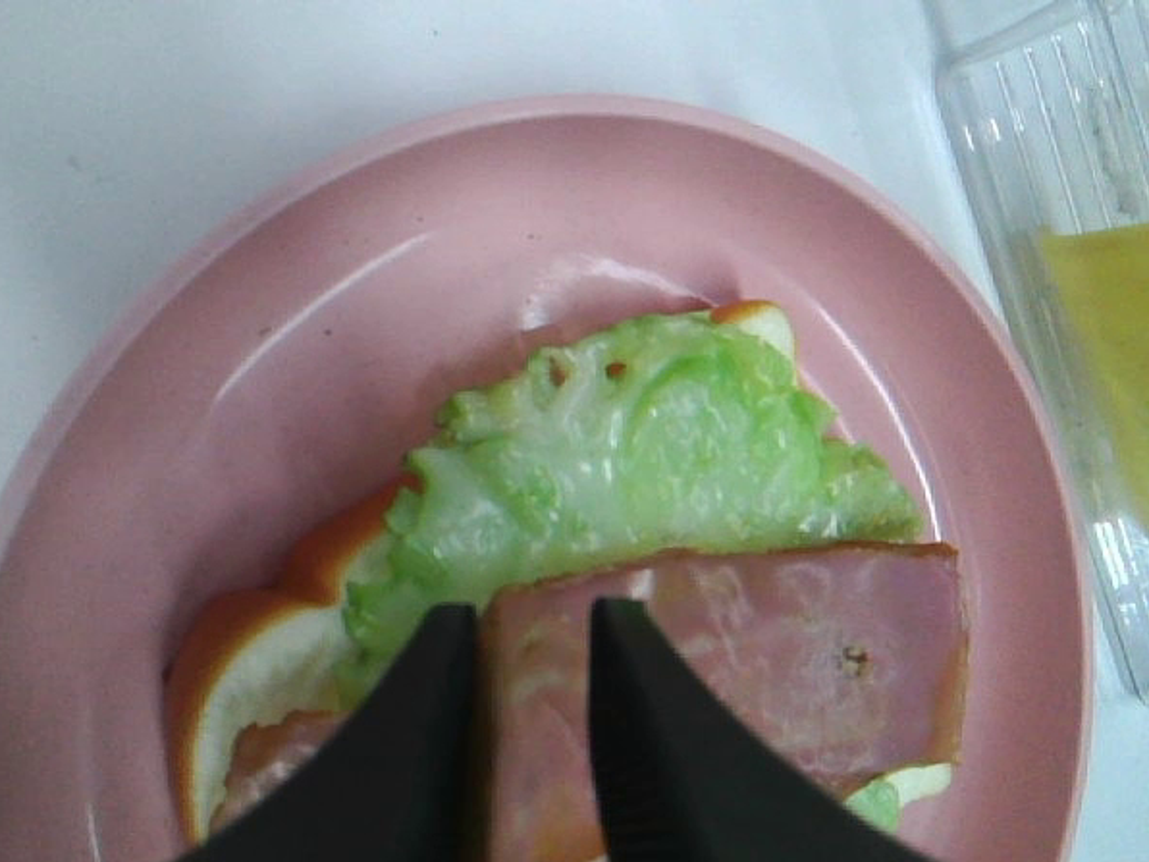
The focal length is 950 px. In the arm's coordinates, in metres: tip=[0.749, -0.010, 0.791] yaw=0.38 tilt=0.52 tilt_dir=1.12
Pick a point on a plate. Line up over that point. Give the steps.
Plate: at (261, 390)
Going straight down, the gripper lands at: (520, 664)
Error right in the image ≈ -0.026 m
Error up in the image ≈ 0.035 m
Image right, in the arm's axes = (cos(yaw), sin(yaw)) = (cos(0.38), sin(0.38)) = (0.929, 0.371)
Image up, in the arm's axes = (-sin(yaw), cos(yaw)) = (-0.371, 0.929)
Move = error right * image right + error up * image up = -0.026 * (0.929, 0.371) + 0.035 * (-0.371, 0.929) = (-0.037, 0.023) m
New position = tip + move = (0.749, -0.010) + (-0.037, 0.023) = (0.712, 0.013) m
Length of the move = sqrt((-0.037)^2 + 0.023^2) = 0.044 m
Lined up already (within 0.02 m)? 0.044 >= 0.02, so no
